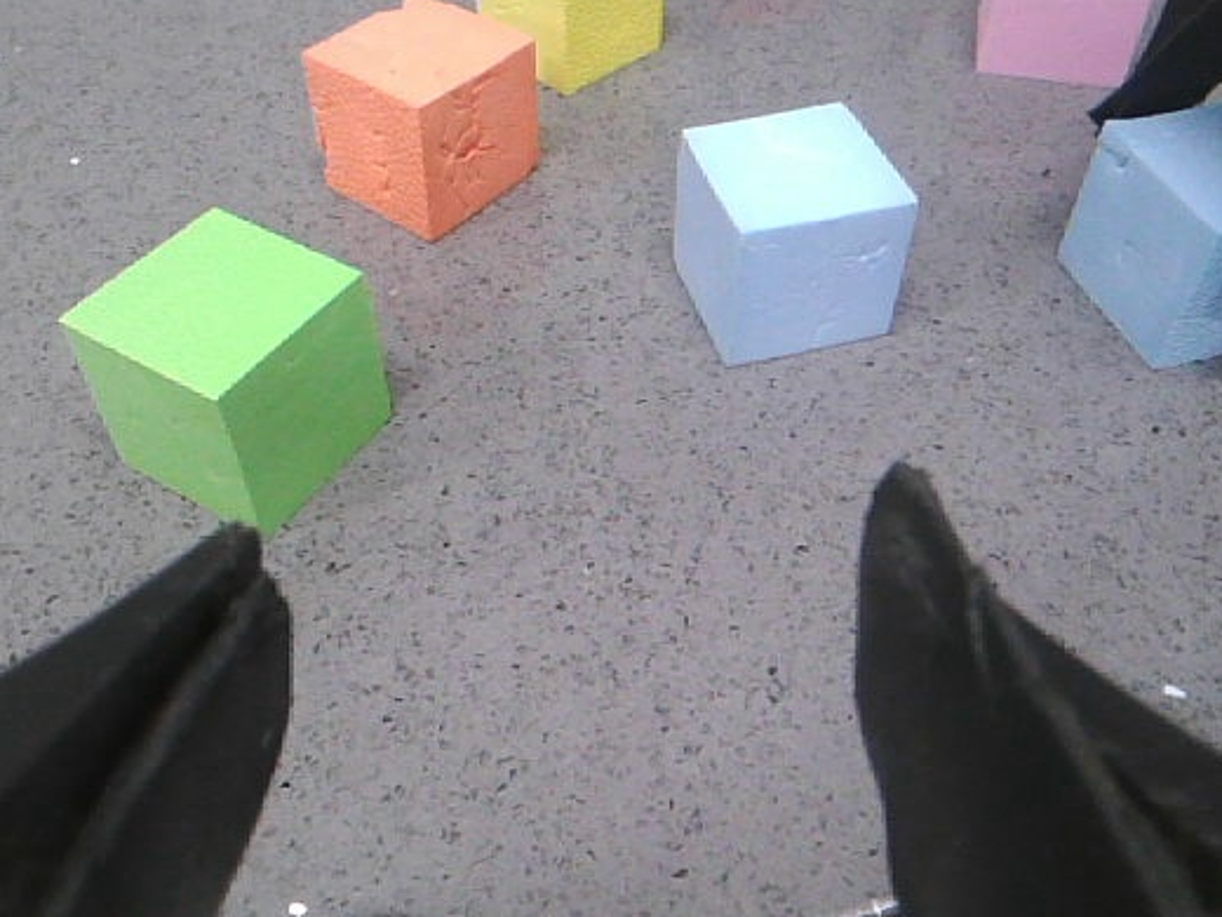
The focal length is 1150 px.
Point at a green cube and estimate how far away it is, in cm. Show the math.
Pixel: (226, 351)
Opposite edges: (155, 249), (328, 481)
Apparent span = √((328 − 155)² + (481 − 249)²) = 289 px
Physical span ≈ 8.5 cm
Depth = focal length × physical span / apparent span = 1150 × 8.5 / 289 = 33.8 cm
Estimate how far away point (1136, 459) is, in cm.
35.9
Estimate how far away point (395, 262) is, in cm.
42.9
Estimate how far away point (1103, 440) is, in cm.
36.5
